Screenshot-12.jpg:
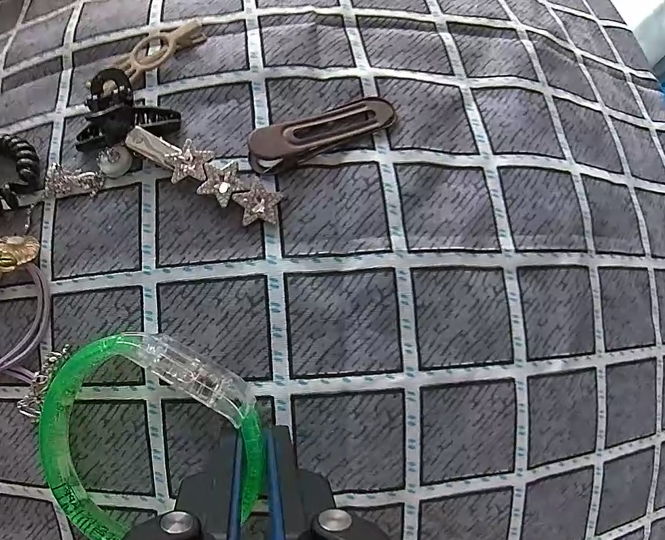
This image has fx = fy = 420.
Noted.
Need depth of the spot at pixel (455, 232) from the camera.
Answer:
5.7 in
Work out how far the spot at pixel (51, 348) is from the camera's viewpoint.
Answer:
4.9 in
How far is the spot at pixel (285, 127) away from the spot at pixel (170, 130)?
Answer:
1.7 in
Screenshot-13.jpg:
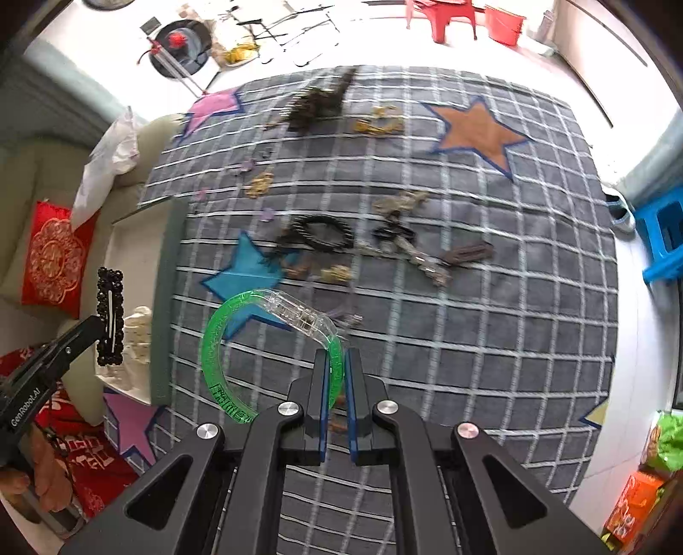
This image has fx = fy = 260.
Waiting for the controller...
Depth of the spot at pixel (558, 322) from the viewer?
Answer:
7.6 in
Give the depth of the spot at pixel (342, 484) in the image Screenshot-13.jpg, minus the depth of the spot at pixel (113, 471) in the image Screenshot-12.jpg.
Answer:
3.9 in
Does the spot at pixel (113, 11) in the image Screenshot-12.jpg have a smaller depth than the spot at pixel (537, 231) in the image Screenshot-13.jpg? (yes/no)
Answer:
Yes
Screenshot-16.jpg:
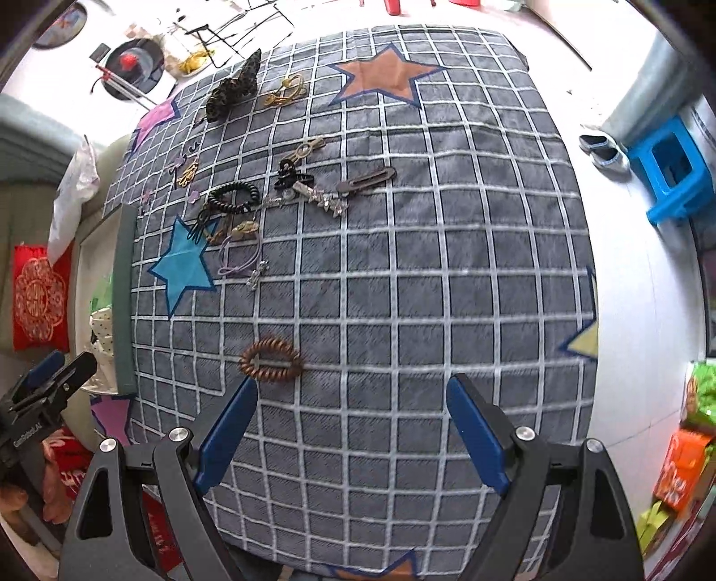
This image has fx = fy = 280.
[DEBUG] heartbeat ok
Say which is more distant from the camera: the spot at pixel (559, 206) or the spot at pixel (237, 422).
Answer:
The spot at pixel (559, 206)
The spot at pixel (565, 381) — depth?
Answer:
7.0 in
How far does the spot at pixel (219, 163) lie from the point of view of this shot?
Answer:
11.3 in
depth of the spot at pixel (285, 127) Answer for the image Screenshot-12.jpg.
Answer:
5.6 in
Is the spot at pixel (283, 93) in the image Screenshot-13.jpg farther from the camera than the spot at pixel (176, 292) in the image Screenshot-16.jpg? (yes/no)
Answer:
Yes
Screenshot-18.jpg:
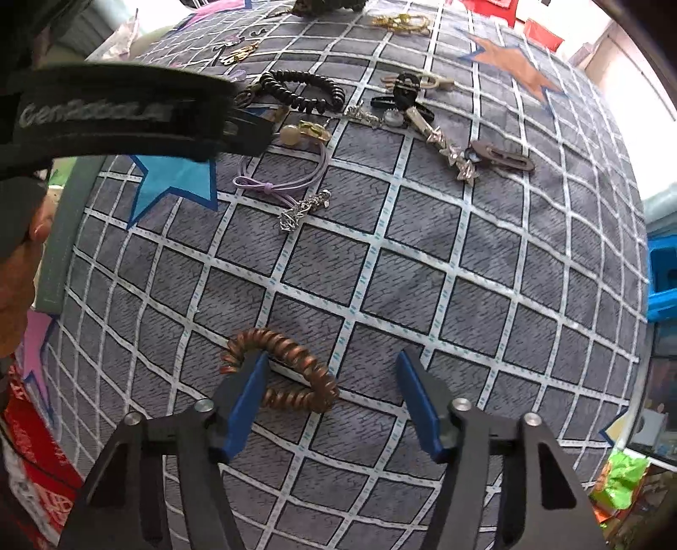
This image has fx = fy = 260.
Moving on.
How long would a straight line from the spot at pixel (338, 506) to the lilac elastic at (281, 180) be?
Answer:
7.8 in
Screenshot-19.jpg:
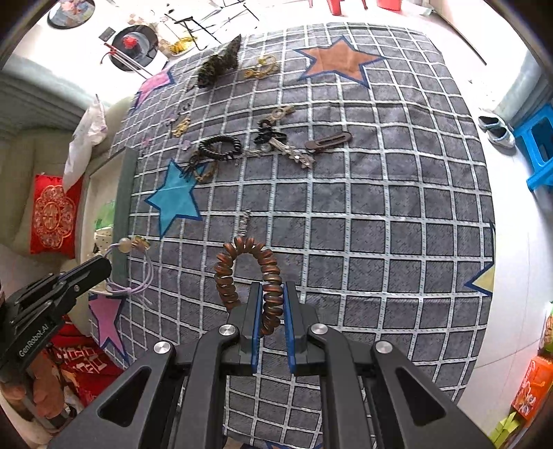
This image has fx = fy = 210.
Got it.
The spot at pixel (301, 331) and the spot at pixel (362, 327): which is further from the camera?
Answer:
The spot at pixel (362, 327)
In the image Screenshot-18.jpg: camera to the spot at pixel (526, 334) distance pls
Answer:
4.6 in
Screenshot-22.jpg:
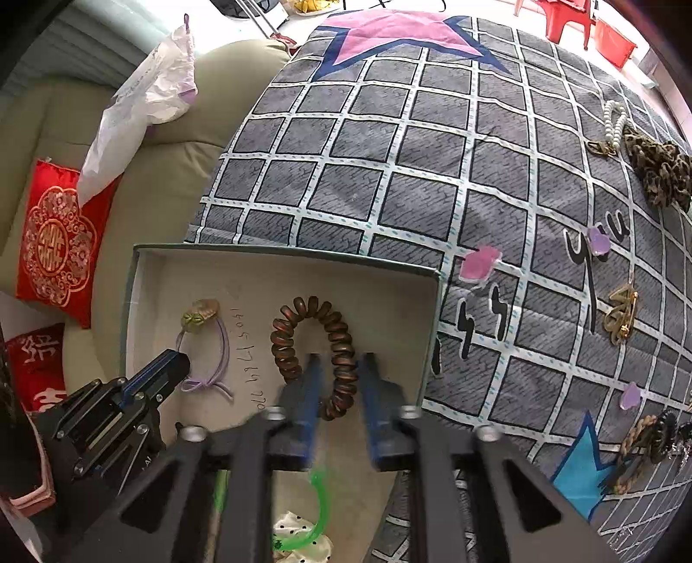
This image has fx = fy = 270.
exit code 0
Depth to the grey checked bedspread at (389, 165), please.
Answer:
5.5 in
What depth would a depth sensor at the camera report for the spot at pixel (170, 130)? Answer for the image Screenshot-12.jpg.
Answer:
5.7 in
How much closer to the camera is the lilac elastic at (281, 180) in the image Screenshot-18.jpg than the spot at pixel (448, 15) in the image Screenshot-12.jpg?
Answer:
1.2 in
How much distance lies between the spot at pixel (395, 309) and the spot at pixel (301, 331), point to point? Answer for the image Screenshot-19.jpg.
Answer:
6.3 in
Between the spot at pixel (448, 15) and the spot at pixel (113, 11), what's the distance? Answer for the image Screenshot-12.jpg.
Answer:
6.3 in
